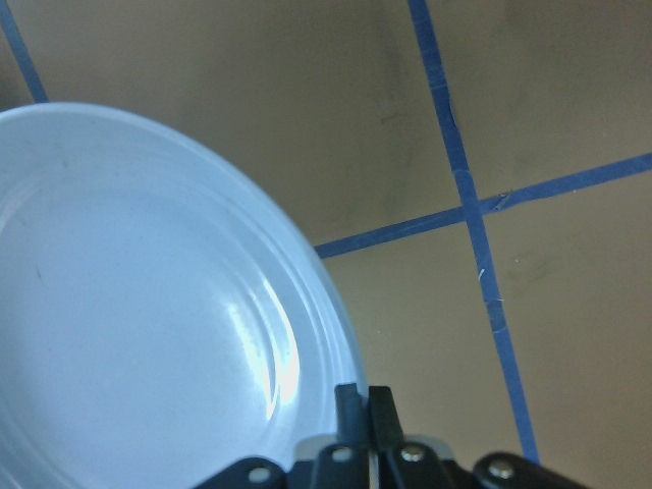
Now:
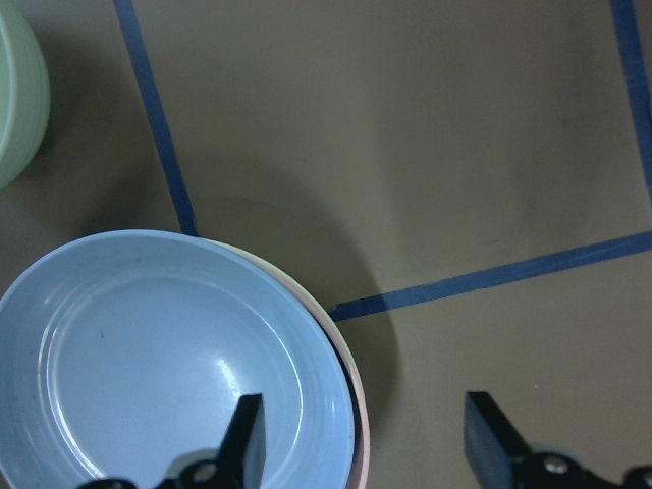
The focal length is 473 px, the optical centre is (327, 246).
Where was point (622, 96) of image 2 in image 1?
[428, 96]
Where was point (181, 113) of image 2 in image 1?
hidden
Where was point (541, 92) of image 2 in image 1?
[361, 95]
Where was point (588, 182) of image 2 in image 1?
[405, 169]
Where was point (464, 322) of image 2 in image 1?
hidden
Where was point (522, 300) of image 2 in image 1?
[361, 265]
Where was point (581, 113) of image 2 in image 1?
[395, 112]
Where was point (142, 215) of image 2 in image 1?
hidden
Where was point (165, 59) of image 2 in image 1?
[53, 77]
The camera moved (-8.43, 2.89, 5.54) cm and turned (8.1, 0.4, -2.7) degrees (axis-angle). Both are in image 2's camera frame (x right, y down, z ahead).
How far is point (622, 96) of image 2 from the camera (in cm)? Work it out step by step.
Match in image 1: (428, 96)
Lens distortion: small
With the camera's turn undone = (428, 96) rotated by (-8.1, -0.4, 2.7) degrees = (426, 172)
Parallax in x = 426 - 622 = -196 px
Pixels from centre = 426 - 327 = 99 px
Depth = (focal length · move right - pixels from centre · move ahead) / parallax = (473 · (-8.43) - 99 · 5.54) / (-196) = (-3987.39 - 548.46) / (-196) = -4535.85 / (-196) = 23.1 cm
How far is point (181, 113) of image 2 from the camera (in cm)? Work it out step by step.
Match in image 1: hidden, so can't triangulate
Depth by eye ≈ 25.9 cm
